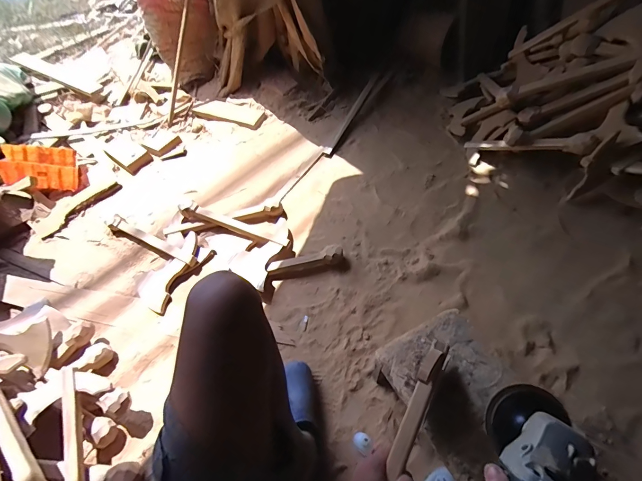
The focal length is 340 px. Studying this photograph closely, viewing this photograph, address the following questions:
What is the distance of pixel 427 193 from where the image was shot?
3.596 feet

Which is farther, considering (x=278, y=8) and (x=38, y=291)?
(x=278, y=8)

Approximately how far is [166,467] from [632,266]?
46.09 inches

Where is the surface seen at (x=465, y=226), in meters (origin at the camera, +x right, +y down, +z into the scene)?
(0.437, -0.042, 1.016)

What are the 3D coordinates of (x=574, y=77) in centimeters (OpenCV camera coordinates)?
(70.9, -45.5, 93.7)

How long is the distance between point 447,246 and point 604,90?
57.1cm

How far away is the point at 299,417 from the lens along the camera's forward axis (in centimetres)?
65.6

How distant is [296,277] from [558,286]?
0.701 meters

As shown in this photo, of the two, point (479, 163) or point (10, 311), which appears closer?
point (10, 311)

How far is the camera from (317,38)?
1.238 meters

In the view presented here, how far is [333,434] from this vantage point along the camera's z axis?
72.7cm

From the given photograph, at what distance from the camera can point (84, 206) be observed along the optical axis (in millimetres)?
1139

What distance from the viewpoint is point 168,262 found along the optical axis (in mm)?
987

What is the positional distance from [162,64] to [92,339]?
130.5cm

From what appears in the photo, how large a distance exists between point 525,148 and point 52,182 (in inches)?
61.49

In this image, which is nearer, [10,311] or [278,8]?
[10,311]

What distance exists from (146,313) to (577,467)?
0.942m

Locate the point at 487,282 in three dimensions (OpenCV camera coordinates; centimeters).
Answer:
(45.2, 11.5, 90.8)

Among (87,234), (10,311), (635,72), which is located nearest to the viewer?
(635,72)

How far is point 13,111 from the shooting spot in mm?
1257

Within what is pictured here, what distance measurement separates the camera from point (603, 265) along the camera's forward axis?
3.008 ft

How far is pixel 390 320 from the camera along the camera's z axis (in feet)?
2.874

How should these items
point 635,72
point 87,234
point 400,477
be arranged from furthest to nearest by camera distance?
point 87,234, point 635,72, point 400,477
